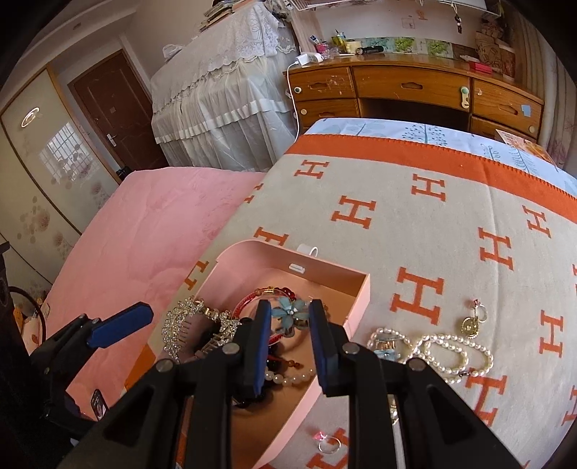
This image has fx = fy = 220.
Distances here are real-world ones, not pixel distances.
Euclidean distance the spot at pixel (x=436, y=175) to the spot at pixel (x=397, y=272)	0.164 m
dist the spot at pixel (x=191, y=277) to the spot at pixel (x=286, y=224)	0.141 m
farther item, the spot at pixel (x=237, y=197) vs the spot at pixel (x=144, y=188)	the spot at pixel (x=144, y=188)
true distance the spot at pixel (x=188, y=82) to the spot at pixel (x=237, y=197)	1.286 m
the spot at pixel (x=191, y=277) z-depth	0.265 m
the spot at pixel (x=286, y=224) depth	0.267 m
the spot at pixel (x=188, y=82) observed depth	1.098 m
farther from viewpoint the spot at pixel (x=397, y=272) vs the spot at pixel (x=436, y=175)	the spot at pixel (x=436, y=175)
